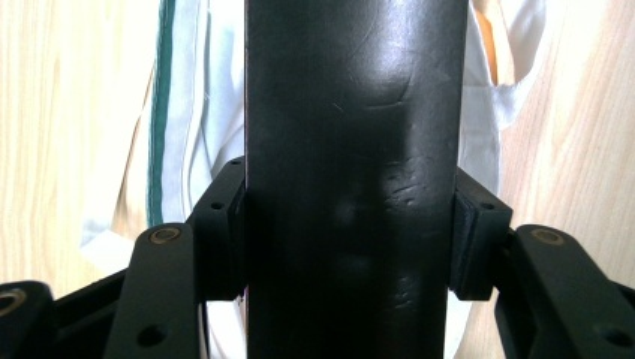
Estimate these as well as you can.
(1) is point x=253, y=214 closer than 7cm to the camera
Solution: No
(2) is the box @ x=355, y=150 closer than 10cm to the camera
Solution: Yes
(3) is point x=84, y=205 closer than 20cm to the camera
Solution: No
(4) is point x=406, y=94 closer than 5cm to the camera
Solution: No
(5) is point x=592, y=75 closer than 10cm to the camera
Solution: No
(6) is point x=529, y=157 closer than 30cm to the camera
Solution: Yes
